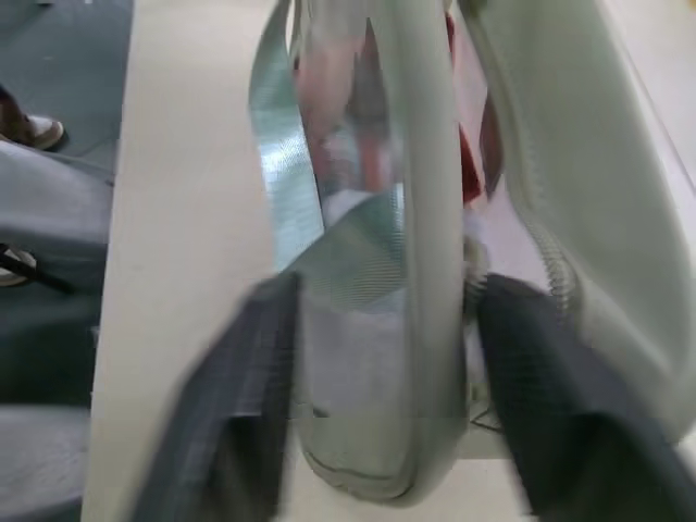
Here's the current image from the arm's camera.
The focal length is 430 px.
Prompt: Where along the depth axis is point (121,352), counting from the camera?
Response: 21 cm

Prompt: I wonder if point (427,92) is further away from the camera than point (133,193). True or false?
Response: False

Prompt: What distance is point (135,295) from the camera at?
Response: 23 cm

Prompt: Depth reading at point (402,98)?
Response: 9 cm

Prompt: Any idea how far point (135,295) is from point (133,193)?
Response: 6 cm

